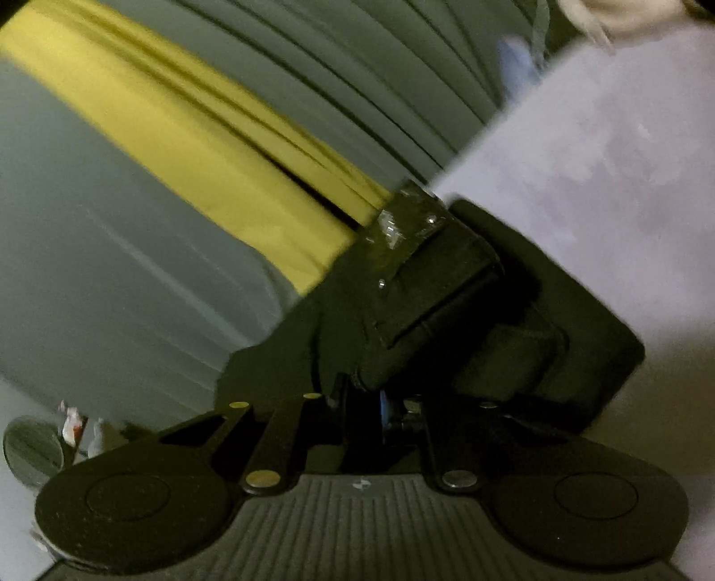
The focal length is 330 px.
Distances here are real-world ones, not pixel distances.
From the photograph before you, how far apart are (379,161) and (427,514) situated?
980mm

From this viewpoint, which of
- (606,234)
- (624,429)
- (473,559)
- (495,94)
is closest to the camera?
(473,559)

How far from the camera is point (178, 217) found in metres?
0.865

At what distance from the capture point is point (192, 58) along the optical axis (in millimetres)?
633

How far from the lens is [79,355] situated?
1057 mm

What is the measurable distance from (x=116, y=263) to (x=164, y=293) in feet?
0.706

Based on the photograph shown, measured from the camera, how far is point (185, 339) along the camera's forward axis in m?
1.143

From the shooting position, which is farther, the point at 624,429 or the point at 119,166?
the point at 119,166

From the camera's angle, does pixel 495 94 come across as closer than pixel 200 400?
Yes

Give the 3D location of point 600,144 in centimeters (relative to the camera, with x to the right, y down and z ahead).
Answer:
(18.5, -12.7, 19.0)

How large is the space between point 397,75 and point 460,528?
1.028 metres

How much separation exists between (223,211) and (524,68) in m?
1.003

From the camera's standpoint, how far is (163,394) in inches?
49.62

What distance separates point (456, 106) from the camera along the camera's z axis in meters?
0.876

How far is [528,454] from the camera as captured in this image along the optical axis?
0.199 feet

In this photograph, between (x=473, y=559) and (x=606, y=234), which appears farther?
(x=606, y=234)

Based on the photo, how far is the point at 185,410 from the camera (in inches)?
52.44

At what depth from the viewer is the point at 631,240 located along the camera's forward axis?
0.146 m

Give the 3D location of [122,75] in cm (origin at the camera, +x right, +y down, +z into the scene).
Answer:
(-67.3, -64.4, 57.0)

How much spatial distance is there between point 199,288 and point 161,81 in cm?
67.7

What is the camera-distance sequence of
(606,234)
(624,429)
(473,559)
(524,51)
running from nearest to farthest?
(473,559) → (624,429) → (606,234) → (524,51)

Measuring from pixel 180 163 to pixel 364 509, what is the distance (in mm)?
962

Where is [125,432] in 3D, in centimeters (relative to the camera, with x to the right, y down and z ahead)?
(-125.7, 66.5, 133.5)
